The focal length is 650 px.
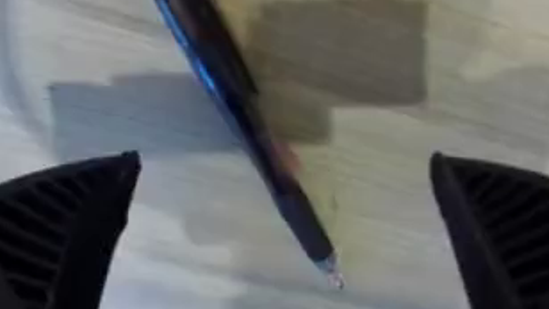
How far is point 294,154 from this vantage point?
25.0 cm

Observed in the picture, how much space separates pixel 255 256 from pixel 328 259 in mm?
30

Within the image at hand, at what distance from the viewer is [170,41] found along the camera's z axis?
8.92 inches

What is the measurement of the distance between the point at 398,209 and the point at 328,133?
4.6cm

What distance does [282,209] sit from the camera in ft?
0.83

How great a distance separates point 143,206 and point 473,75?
0.442ft

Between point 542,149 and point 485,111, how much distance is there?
0.03 meters

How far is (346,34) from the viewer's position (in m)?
0.23

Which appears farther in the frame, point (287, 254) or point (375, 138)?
point (287, 254)

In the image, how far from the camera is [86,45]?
0.738ft

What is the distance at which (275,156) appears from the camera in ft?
0.80

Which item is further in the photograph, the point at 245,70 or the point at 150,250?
the point at 150,250

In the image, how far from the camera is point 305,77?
0.24 meters

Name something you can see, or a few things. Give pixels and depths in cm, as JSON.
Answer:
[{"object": "black pen", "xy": [234, 106], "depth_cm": 23.1}]

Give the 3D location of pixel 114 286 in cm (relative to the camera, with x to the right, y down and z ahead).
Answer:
(-6.5, 5.4, 27.0)

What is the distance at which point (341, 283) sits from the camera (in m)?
0.28

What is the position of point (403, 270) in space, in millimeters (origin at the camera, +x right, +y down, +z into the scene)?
(54, 49, 278)
